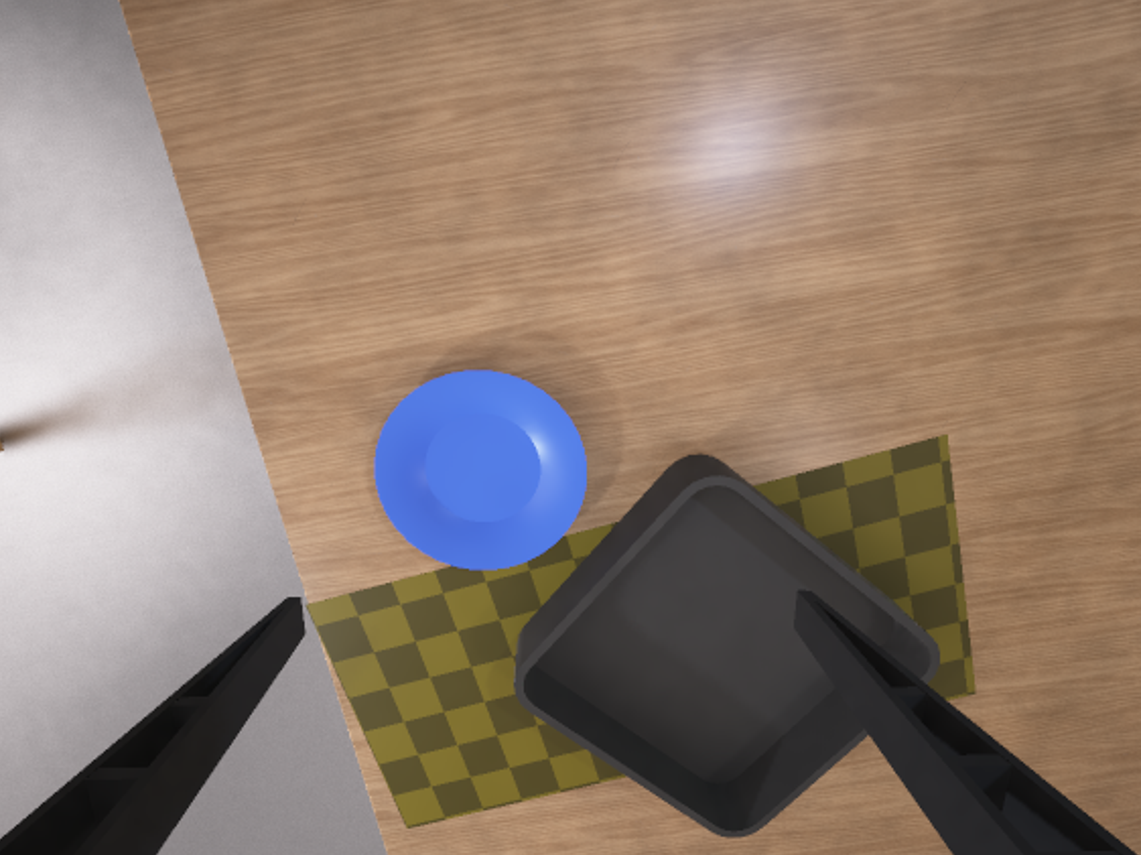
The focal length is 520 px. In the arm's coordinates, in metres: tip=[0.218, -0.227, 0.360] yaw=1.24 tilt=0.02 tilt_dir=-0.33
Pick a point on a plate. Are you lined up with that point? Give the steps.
Plate: pixel (480, 470)
Spot straight below the gripper: (548, 380)
Error right in the image ≈ -0.050 m
Error up in the image ≈ -0.066 m
Image right, in the arm's axes = (cos(yaw), sin(yaw)) = (cos(1.24), sin(1.24)) = (0.325, 0.946)
Image up, in the arm's axes = (-sin(yaw), cos(yaw)) = (-0.946, 0.325)
Move = error right · image right + error up · image up = -0.050 · (0.325, 0.946) + (-0.066) · (-0.946, 0.325) = (0.046, -0.069) m
Goal = tip + move = (0.218, -0.227) + (0.046, -0.069) = (0.264, -0.296) m
Length of the move = √(0.046² + (-0.069)²) = 0.083 m
Lined up (within 0.02 m)? 0.083 ≥ 0.02, so no
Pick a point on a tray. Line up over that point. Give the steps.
Tray: pixel (705, 650)
Spot straight below the gripper: (548, 380)
Error right in the image ≈ 0.125 m
Error up in the image ≈ -0.223 m
Image right, in the arm's axes = (cos(yaw), sin(yaw)) = (cos(1.24), sin(1.24)) = (0.325, 0.946)
Image up, in the arm's axes = (-sin(yaw), cos(yaw)) = (-0.946, 0.325)
Move = error right · image right + error up · image up = 0.125 · (0.325, 0.946) + (-0.223) · (-0.946, 0.325) = (0.252, 0.046) m
Goal = tip + move = (0.218, -0.227) + (0.252, 0.046) = (0.470, -0.181) m
Length of the move = √(0.252² + 0.046²) = 0.256 m
Lined up already (within 0.02 m)? 0.256 ≥ 0.02, so no
